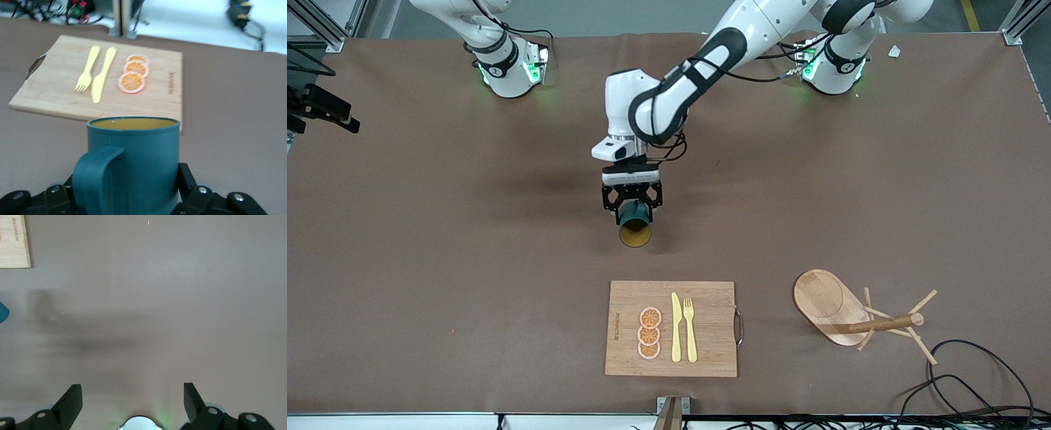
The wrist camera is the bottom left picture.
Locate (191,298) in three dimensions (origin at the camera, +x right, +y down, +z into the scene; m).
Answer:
(0.167, -0.088, 0.616)

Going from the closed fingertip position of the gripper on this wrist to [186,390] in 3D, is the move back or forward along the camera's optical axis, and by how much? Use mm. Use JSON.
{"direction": "back", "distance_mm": 22}

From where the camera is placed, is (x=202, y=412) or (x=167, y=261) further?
(x=167, y=261)

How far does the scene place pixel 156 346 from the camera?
2.159 ft

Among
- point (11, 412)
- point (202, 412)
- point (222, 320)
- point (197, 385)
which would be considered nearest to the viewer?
point (202, 412)

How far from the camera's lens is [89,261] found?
0.60 m

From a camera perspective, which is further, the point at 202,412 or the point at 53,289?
the point at 53,289

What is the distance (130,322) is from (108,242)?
28.3 centimetres

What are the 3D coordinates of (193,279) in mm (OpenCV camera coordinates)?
(168, -151, 601)

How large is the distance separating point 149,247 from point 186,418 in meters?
0.69

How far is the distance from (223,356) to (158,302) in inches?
12.92

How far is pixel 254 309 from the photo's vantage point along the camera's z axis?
2.028ft

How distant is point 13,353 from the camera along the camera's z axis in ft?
2.23

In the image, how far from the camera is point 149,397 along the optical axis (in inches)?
27.82

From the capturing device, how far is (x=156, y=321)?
63.7 centimetres

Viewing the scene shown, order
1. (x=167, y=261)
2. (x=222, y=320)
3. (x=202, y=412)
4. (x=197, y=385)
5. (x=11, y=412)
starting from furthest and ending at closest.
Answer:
(x=11, y=412)
(x=197, y=385)
(x=222, y=320)
(x=167, y=261)
(x=202, y=412)

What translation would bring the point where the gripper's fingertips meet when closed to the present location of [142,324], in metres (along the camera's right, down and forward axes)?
(0.003, -0.057, 0.477)

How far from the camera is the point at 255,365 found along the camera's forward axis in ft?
2.18

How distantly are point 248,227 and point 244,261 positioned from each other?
0.10 metres

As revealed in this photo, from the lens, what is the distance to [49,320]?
25.44 inches

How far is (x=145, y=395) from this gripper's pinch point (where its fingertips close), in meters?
0.59

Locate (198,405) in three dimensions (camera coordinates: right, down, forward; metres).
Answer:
(0.036, 0.055, 0.114)

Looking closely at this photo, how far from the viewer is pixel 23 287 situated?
62.1cm

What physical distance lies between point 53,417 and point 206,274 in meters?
0.61

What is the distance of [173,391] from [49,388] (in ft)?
1.66

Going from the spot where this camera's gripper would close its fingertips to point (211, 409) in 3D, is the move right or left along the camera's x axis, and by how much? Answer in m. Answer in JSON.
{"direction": "right", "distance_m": 0.052}

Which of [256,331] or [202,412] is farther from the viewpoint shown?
[256,331]
